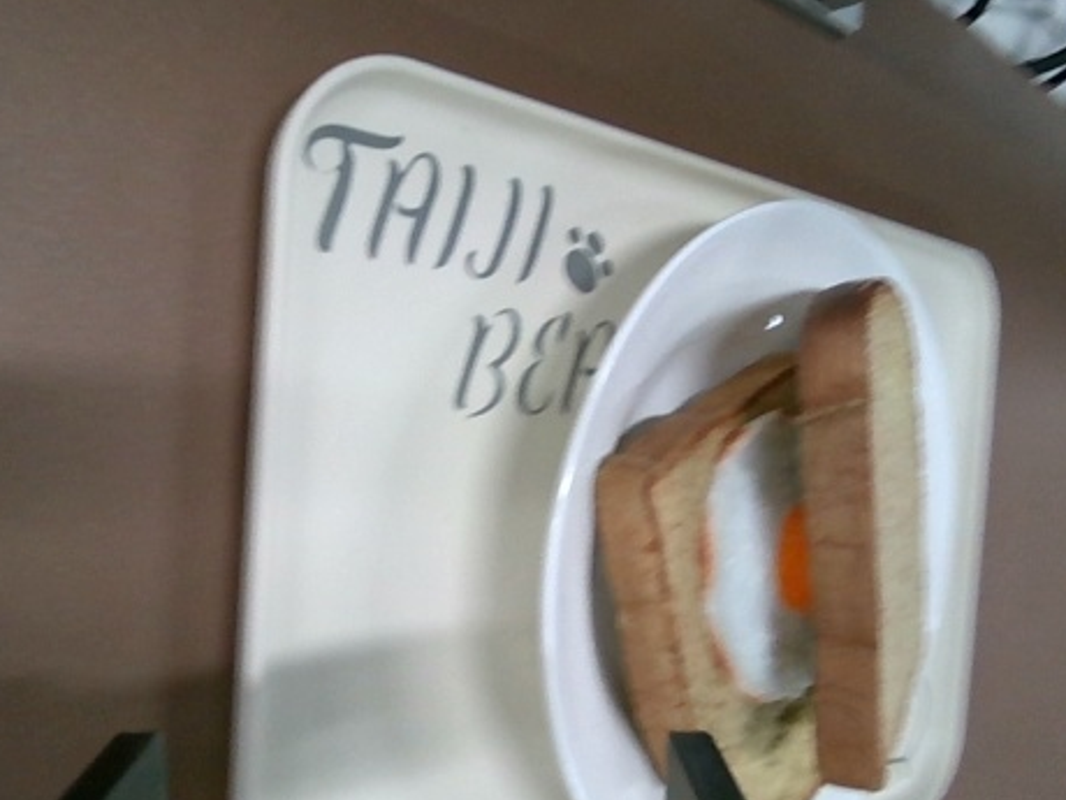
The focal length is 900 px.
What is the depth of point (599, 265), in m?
0.272
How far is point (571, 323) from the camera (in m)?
0.268
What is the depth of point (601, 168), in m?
0.270
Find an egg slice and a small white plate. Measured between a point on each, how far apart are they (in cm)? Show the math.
Egg slice: at (756, 527), depth ≈ 26.8 cm
Small white plate: at (726, 307), depth ≈ 28.2 cm
Gap in the image plane ≈ 6.8 cm
Depth gap = 28.2 - 26.8 = 1.4 cm
Total distance = sqrt(gap in the image plane^2 + depth gap^2) = sqrt(6.8^2 + 1.4^2) = 6.9 cm
